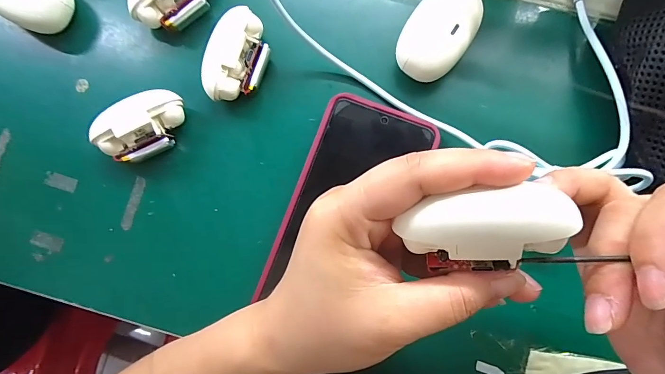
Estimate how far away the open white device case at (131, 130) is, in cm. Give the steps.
Edges: (89, 142), (183, 101)
Actual span ≈ 7.2 cm
Span in the image = sqrt((183 - 89)^2 + (142 - 101)^2) = 103 px
Focal length ≈ 360 px
Distance = focal length * actual span / span in the image = 360 * 7.2 / 103 = 25.2 cm
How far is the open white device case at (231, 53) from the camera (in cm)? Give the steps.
Edges: (247, 6), (216, 101)
Actual span ≈ 7.1 cm
Span in the image = sqrt((247 - 216)^2 + (101 - 6)^2) = 100 px
Distance = focal length * actual span / span in the image = 360 * 7.1 / 100 = 25.6 cm
